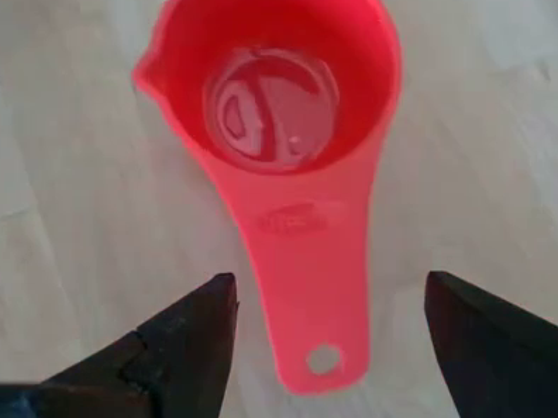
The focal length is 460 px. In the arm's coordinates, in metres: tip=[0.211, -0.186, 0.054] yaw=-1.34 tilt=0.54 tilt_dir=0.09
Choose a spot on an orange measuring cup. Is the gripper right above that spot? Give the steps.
Orange measuring cup: at (269, 69)
Spot straight below the gripper: (312, 290)
Offset right in the picture ≈ -0.013 m
Offset up in the picture ≈ 0.081 m
Picture right, in the arm's axes = (cos(yaw), sin(yaw)) = (cos(-1.34), sin(-1.34)) = (0.229, -0.973)
Picture up, in the arm's axes = (-sin(yaw), cos(yaw)) = (0.973, 0.229)
Move = offset right × picture right + offset up × picture up = -0.013 × (0.229, -0.973) + 0.081 × (0.973, 0.229) = (0.076, 0.031) m
Target = tip + move = (0.211, -0.186) + (0.076, 0.031) = (0.287, -0.155) m
Length of the move = √(0.076² + 0.031²) = 0.082 m
Lined up (within 0.02 m)? 0.082 ≥ 0.02, so no
